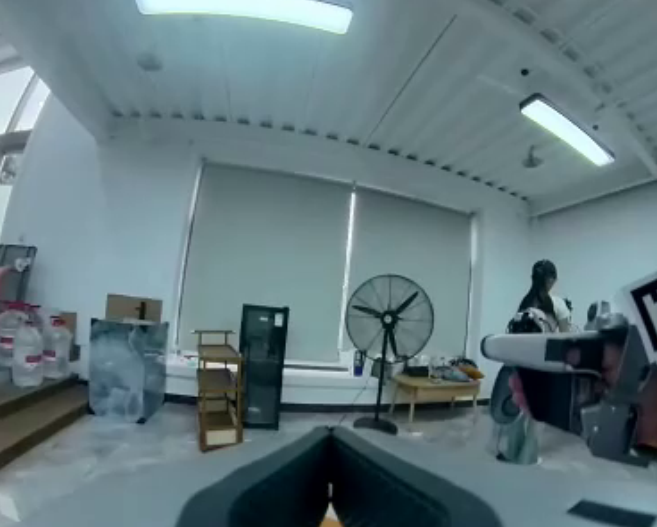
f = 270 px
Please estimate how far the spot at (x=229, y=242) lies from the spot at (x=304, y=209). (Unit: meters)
Approximately 0.888 m

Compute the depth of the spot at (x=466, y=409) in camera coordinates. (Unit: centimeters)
Approximately 276.3 cm

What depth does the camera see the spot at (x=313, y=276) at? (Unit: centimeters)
Approximately 291.4 cm

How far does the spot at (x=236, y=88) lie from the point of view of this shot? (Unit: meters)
Approximately 2.180 m

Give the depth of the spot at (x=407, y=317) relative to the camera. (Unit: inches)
Approximately 88.4 in

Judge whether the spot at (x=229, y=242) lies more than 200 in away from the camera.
Nope

